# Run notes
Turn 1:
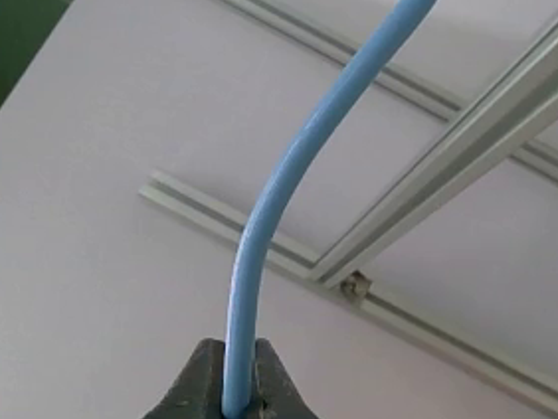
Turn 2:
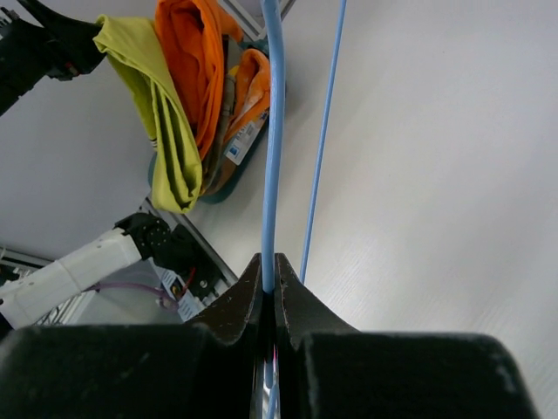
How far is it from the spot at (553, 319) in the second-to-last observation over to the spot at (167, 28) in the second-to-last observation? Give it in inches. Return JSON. {"estimate_in": 23.7}
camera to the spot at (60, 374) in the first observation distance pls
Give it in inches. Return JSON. {"estimate_in": 33.8}
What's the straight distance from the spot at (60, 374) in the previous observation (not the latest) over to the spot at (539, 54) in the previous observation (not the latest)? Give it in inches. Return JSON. {"estimate_in": 26.7}
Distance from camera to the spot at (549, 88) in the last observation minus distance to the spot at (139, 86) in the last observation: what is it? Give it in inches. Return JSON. {"estimate_in": -3.7}
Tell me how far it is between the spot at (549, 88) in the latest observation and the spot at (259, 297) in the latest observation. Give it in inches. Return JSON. {"estimate_in": 18.8}
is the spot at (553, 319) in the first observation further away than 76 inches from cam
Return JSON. {"estimate": false}
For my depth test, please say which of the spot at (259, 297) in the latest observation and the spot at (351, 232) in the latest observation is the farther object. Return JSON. {"estimate": "spot at (351, 232) in the latest observation"}
